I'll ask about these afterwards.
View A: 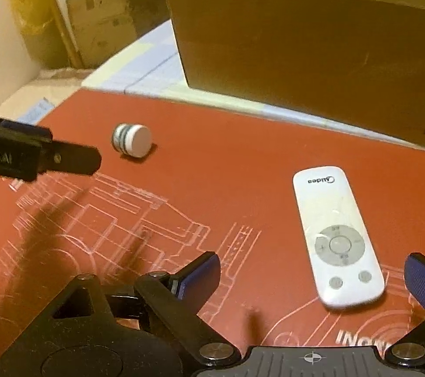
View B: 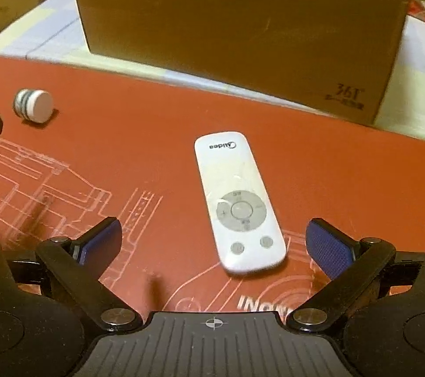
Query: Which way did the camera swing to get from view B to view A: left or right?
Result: Left.
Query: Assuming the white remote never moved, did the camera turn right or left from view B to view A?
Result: Left.
